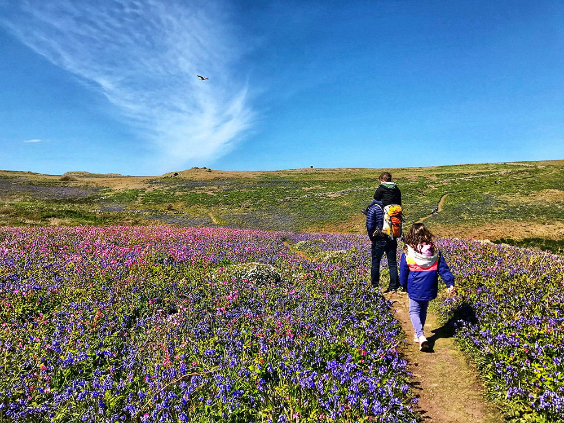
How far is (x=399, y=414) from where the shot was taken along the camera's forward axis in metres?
3.31

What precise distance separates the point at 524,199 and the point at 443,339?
1536 inches

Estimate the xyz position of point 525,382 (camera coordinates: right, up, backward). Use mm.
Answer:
(3295, -2310, -3781)

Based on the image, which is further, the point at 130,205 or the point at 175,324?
the point at 130,205

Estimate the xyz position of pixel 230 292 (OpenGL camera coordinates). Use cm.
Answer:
(-116, -183, -627)

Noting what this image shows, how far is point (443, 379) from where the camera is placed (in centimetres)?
445

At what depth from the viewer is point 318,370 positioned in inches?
161

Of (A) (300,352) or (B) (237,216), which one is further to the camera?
(B) (237,216)

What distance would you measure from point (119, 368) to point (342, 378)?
3.04m

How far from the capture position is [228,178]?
75.1 m

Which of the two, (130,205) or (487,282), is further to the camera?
(130,205)

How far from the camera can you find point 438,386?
14.1 ft

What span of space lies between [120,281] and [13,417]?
3732 millimetres

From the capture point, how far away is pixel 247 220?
1302 inches

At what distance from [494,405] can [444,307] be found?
9.09 ft

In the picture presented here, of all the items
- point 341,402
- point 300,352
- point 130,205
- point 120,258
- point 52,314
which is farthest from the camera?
point 130,205

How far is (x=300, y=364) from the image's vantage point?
396cm

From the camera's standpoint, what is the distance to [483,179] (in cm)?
5228

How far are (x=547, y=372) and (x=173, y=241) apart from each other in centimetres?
1080

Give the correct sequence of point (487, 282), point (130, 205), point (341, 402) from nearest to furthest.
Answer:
point (341, 402) → point (487, 282) → point (130, 205)

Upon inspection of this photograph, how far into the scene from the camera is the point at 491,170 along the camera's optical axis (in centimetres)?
6806

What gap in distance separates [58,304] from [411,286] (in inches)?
276

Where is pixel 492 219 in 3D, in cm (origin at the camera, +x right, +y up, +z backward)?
(2110, -76, -2797)
